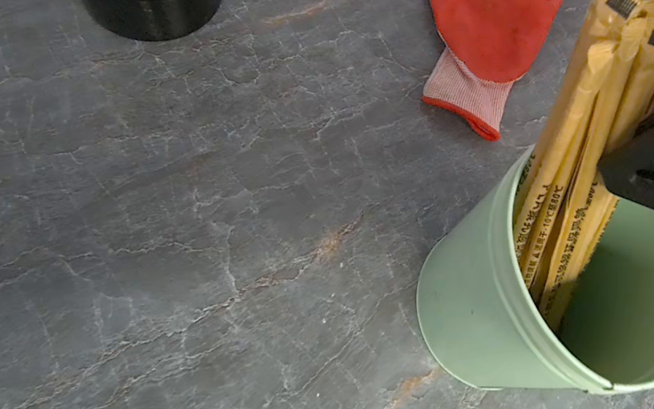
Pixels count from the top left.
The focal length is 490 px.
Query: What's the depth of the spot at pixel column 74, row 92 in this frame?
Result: It's about 0.363m away.
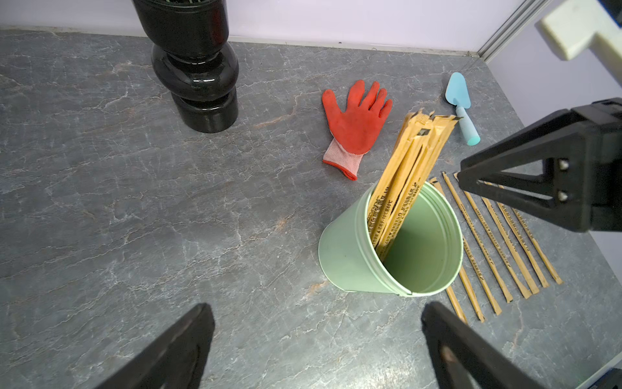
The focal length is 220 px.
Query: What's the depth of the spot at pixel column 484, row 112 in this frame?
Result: It's about 0.560m away.
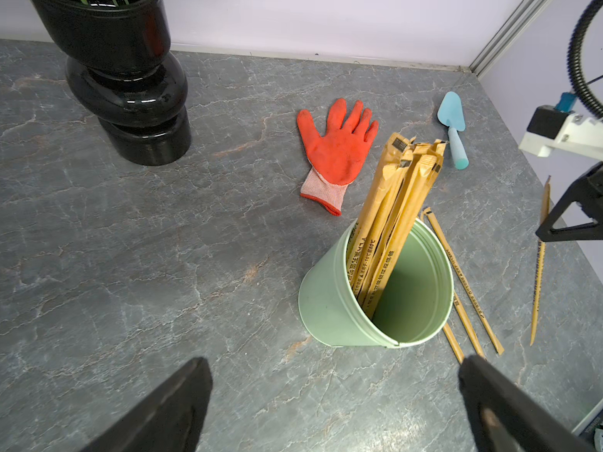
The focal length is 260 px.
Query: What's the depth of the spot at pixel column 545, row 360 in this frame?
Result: It's about 0.377m away.
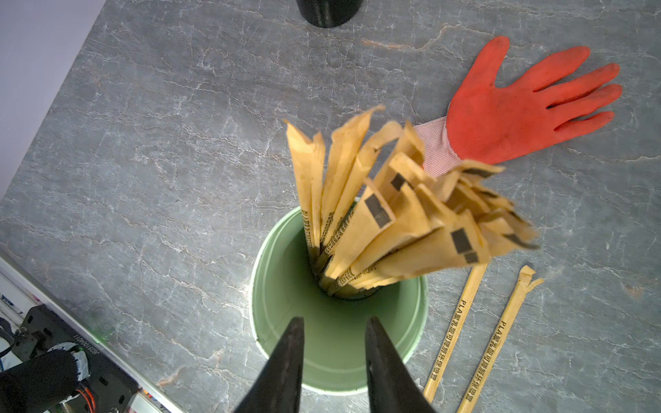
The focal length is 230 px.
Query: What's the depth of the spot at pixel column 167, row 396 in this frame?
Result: It's about 0.305m away.
